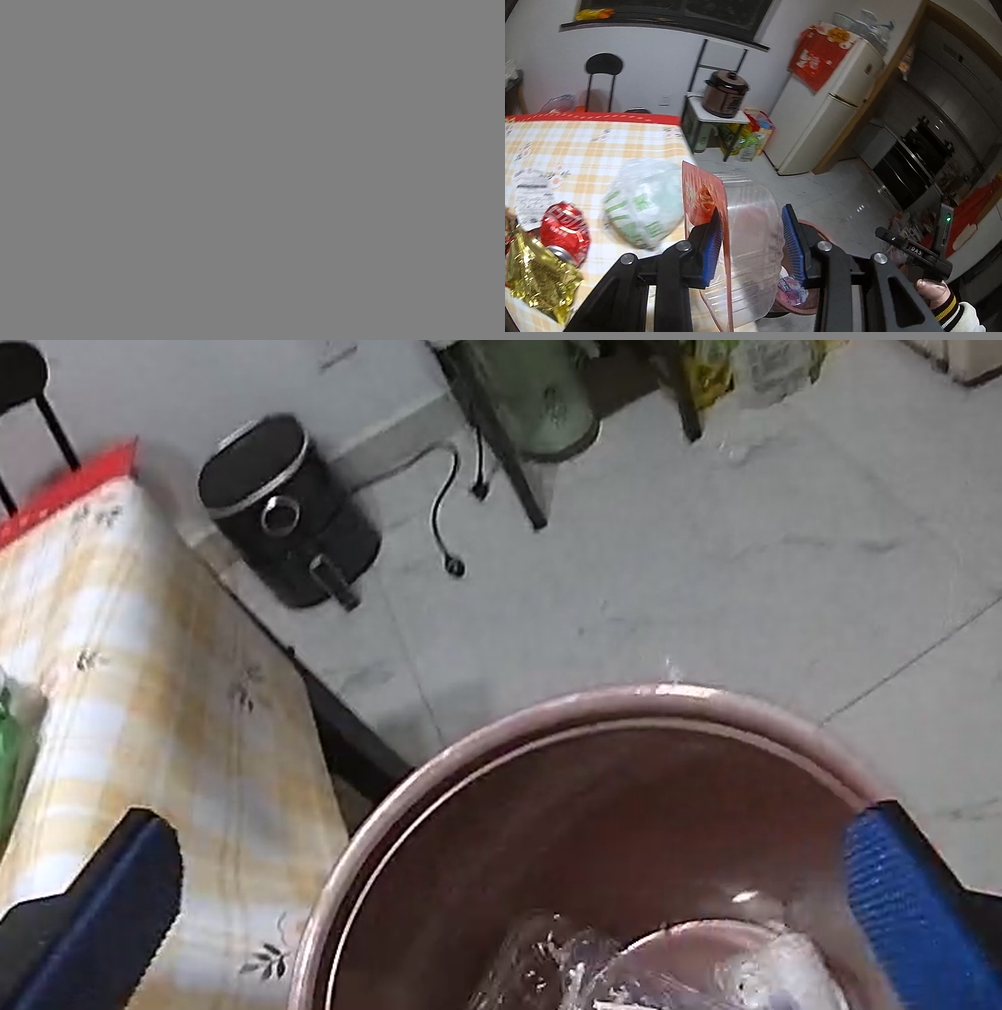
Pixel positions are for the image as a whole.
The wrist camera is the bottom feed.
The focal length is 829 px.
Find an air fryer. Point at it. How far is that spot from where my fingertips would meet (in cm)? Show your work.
Where the fingertips would meet: at (511, 803), depth ~ 12.9 cm
Air fryer: at (285, 515), depth ~ 138.6 cm
Ahead = object depth - fingertip depth = 138.6 - 12.9 = 125.7 cm
Right of the fingertips ~ -37.9 cm
Down from the fingertips ~ -13.9 cm
Total distance = sqrt(ahead**2 + right**2 + down**2) = sqrt(125.7**2 + (-37.9)**2 + (-13.9)**2) = 132.0 cm
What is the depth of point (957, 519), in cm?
113.3
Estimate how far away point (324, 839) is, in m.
0.45
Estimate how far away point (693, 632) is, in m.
1.20
